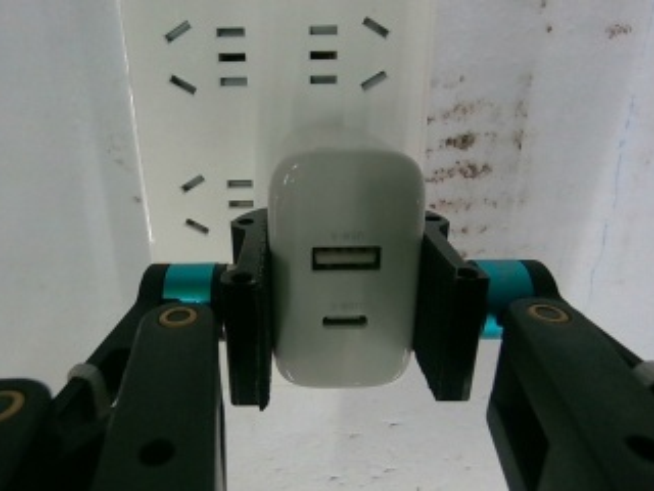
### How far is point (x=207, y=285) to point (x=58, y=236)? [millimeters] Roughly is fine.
Somewhere around 110 mm.

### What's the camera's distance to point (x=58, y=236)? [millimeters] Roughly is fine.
The depth is 163 mm.

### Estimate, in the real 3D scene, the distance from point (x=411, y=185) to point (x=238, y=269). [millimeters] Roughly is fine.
roughly 38 mm

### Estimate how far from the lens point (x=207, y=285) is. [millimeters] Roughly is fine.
Maybe 87 mm.

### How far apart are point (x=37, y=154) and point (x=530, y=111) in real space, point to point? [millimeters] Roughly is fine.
Approximately 177 mm.

